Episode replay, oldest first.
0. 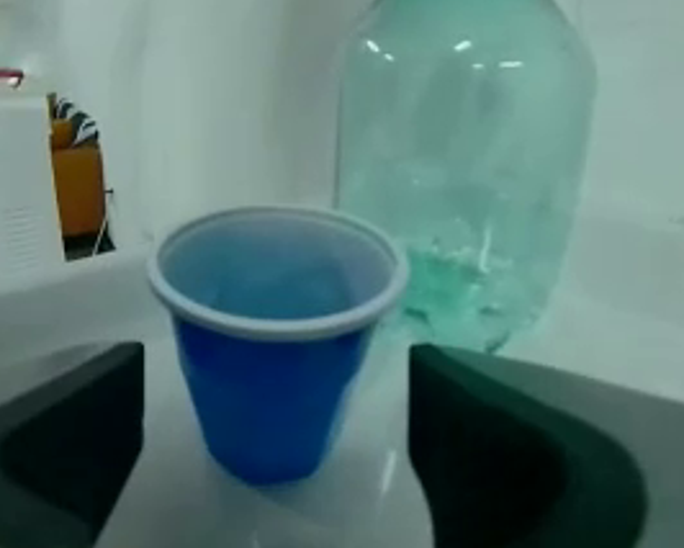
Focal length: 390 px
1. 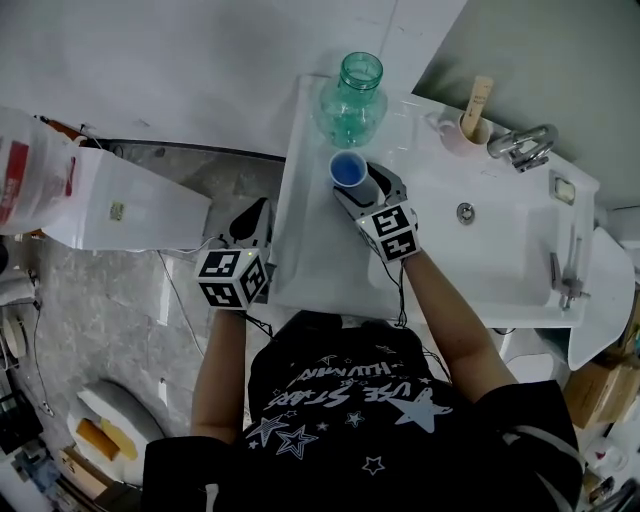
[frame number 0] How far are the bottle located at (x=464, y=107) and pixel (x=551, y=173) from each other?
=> approximately 4.6 cm
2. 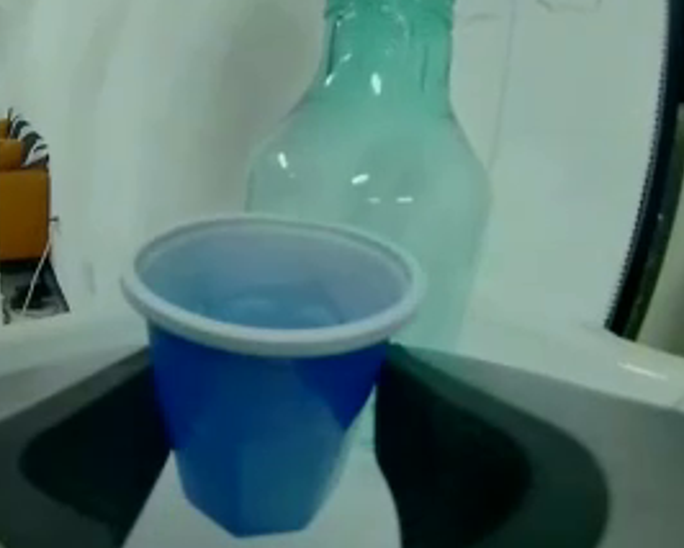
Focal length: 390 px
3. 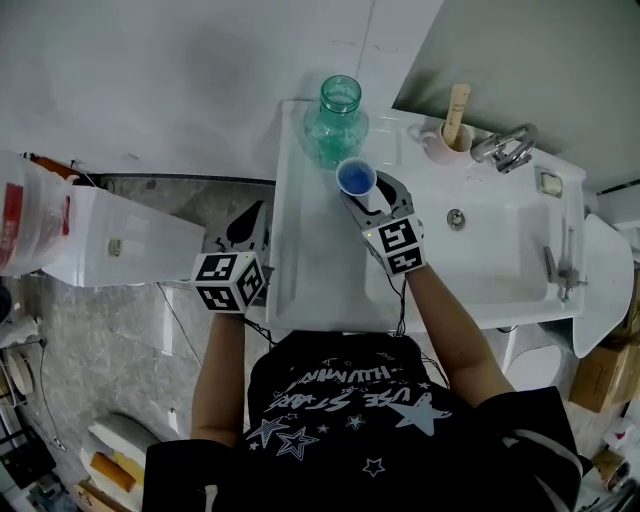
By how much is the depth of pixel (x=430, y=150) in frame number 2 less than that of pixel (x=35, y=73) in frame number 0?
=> 32.2 cm
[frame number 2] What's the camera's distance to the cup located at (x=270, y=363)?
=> approximately 7.4 cm
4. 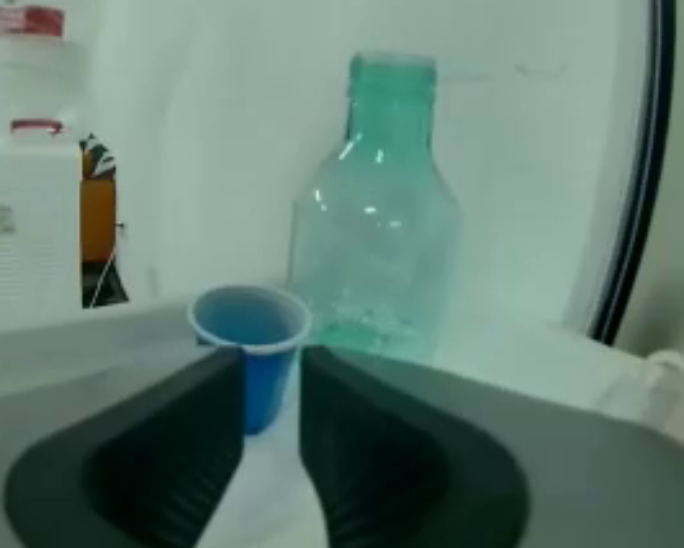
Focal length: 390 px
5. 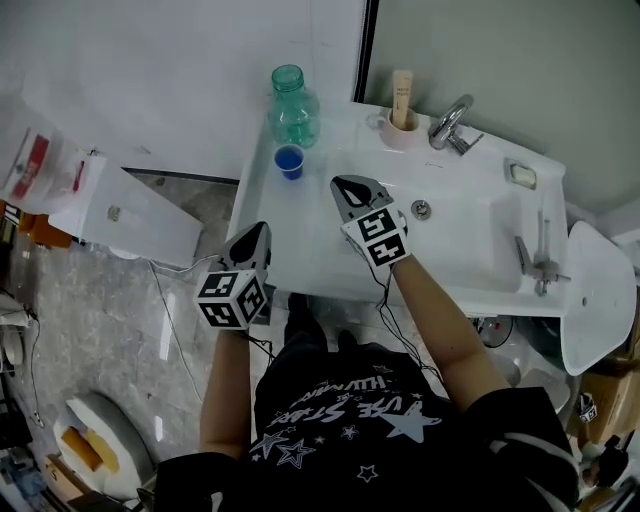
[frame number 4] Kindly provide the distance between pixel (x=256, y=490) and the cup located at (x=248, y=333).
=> approximately 9.6 cm
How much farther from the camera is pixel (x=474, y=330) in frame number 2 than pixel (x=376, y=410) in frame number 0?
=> 11.5 cm
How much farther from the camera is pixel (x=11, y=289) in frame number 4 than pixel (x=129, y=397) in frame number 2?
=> 55.7 cm
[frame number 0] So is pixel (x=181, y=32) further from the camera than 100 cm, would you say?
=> no
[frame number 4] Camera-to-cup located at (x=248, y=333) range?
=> approximately 26.1 cm
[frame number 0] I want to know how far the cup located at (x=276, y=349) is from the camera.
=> approximately 8.9 cm
